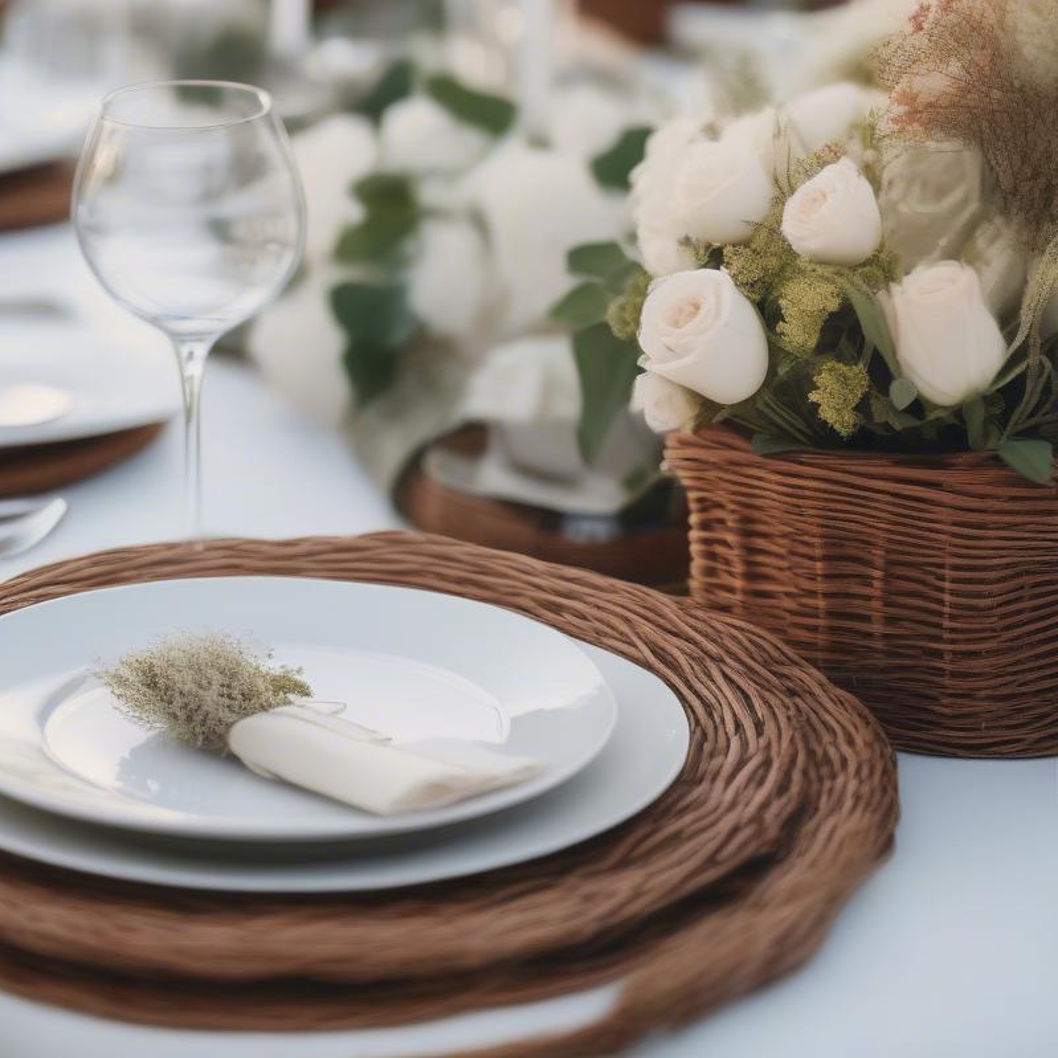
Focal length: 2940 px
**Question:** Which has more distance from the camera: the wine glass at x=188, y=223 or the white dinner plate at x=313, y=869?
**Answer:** The wine glass, it's more distant.

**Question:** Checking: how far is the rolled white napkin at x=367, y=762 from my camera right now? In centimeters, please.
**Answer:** Depth: 97.7 centimetres.

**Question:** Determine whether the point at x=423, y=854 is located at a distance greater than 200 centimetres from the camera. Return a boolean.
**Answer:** false

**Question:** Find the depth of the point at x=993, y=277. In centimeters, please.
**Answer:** 107.0 centimetres or so.

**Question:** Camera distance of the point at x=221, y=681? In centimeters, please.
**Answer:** It's roughly 102.9 centimetres from the lens.

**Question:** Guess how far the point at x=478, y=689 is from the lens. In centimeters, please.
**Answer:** Estimated at 108.4 centimetres.

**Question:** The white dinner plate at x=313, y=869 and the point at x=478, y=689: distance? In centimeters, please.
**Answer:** ~14.5 centimetres

